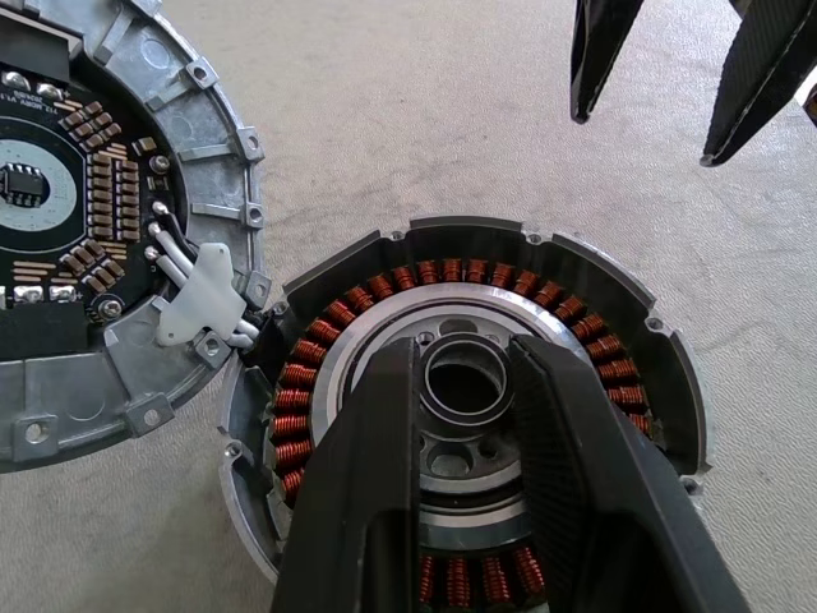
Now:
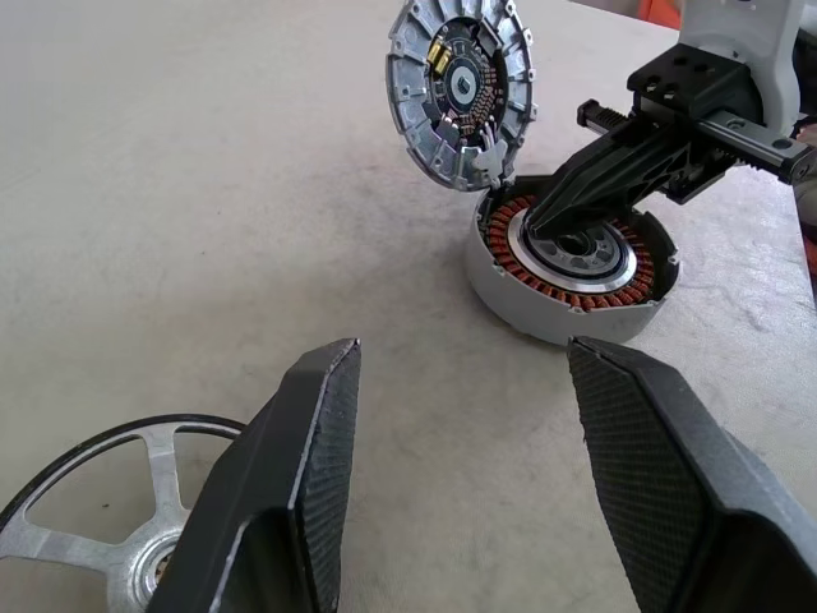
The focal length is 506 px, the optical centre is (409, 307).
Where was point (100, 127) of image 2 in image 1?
out of view
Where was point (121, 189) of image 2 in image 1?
out of view
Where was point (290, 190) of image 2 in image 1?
out of view
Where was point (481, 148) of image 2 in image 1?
[167, 293]
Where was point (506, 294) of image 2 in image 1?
out of view
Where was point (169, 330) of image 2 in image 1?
out of view
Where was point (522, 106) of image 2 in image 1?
[231, 152]
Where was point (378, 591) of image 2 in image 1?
out of view
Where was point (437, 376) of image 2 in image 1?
out of view
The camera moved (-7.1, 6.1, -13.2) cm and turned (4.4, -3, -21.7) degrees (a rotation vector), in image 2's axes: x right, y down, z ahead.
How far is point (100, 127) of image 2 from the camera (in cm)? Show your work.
Same point in image 1: out of view, so can't triangulate
Estimated depth ~ 28.8 cm
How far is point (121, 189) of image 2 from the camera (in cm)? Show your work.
Same point in image 1: out of view, so can't triangulate
Estimated depth ~ 25.5 cm
